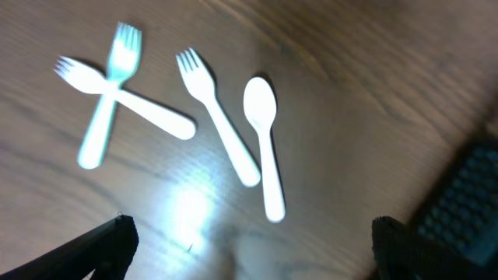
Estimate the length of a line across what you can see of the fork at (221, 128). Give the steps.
Physical size ~ 16.1 cm
Opposite edges: (183, 52), (251, 186)
Size in pixels = sqrt((251 - 183)**2 + (186 - 52)**2) = 150 px
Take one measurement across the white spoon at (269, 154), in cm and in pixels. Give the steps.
Physical size ~ 16.1 cm
Opposite edges: (254, 78), (282, 218)
Size in pixels = sqrt((282 - 254)**2 + (218 - 78)**2) = 143 px
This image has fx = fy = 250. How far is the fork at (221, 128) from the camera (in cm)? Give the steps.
Depth = focal length * physical size / size in pixels = 250 * 16.1 / 150 = 26.8 cm
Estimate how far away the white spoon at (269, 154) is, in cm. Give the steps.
Depth = focal length * physical size / size in pixels = 250 * 16.1 / 143 = 28.1 cm
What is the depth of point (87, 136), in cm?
27.7
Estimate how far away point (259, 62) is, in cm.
26.5
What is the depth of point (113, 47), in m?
0.26
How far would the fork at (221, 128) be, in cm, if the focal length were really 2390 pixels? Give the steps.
Depth = focal length * physical size / size in pixels = 2390 * 16.1 / 150 = 256.5 cm
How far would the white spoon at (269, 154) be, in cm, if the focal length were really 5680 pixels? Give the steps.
Depth = focal length * physical size / size in pixels = 5680 * 16.1 / 143 = 639.5 cm
